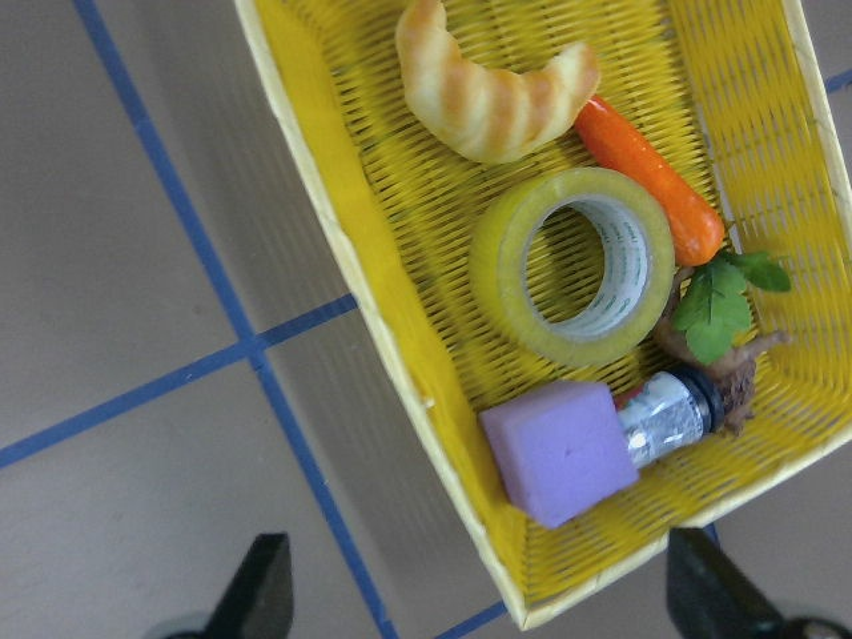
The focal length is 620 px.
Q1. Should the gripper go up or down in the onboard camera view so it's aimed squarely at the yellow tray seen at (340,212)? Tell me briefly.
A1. The gripper should go up.

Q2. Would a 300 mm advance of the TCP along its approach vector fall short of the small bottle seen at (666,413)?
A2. no

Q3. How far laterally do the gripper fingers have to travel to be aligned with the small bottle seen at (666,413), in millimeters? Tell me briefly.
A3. About 122 mm right, I think.

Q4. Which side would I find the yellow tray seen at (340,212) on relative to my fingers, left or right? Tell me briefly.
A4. Looks like left.

